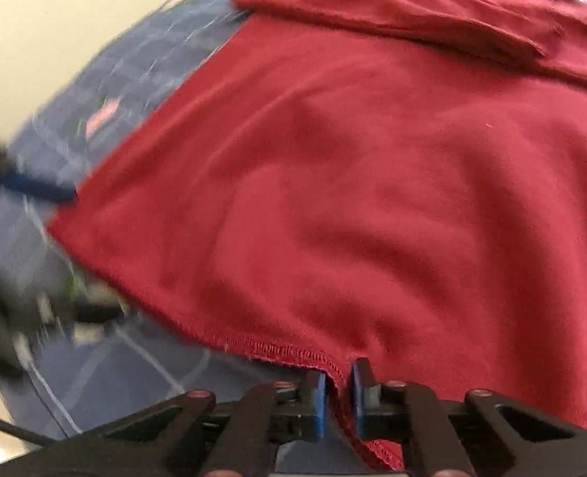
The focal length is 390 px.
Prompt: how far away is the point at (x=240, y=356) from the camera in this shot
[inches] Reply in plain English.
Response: The point at (x=240, y=356) sits 7.7 in from the camera.

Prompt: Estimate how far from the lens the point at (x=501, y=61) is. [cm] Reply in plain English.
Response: Measured from the camera, the point at (x=501, y=61) is 26.6 cm away.

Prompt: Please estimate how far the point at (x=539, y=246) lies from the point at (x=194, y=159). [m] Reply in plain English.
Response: The distance from the point at (x=539, y=246) to the point at (x=194, y=159) is 0.242 m.

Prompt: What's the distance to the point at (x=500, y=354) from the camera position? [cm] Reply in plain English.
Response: Measured from the camera, the point at (x=500, y=354) is 15.9 cm away.

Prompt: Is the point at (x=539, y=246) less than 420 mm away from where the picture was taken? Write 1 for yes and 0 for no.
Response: 1

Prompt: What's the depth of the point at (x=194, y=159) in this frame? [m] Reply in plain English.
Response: The z-distance from the camera to the point at (x=194, y=159) is 0.288 m.

